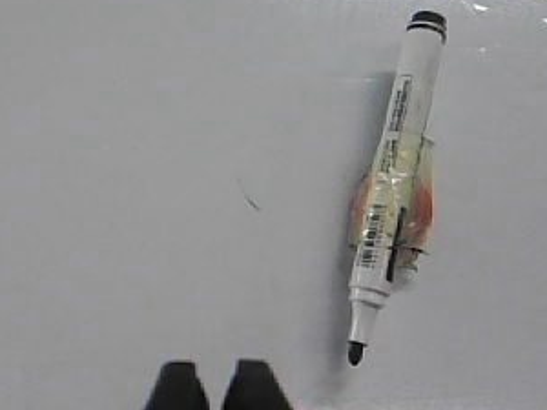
Question: Tell me the distance from the viewpoint to the spot at (347,379). Give it in millimetres. Roughly is fine. Tell me briefly.
Answer: Looks like 332 mm.

Question: How far off is the spot at (186,17) from the spot at (146,237) (millimetres)? Roughly is fine. Tell me briefly.
Answer: I'd say 96 mm.

Question: Estimate how far the spot at (347,379) lies from the spot at (263,57) in the physical scene. Give it in millimetres. Roughly is fine. Tell me briefly.
Answer: Roughly 133 mm in a straight line.

Question: How far into the scene is the spot at (146,237), counting from the camera (millimetres)? Roughly is fine. Tell me briefly.
Answer: 339 mm or so.

Question: Need depth of the spot at (263,57) from the camera. Give it in millimetres. Roughly is fine. Tell me briefly.
Answer: I'd say 367 mm.

Question: What distance is the spot at (409,166) from the camera at (millimetres)? Roughly is fine. Tell me briefly.
Answer: The depth is 341 mm.

Question: Quick one: depth of the spot at (186,17) (millimetres)? Roughly is fine. Tell me briefly.
Answer: Its depth is about 369 mm.

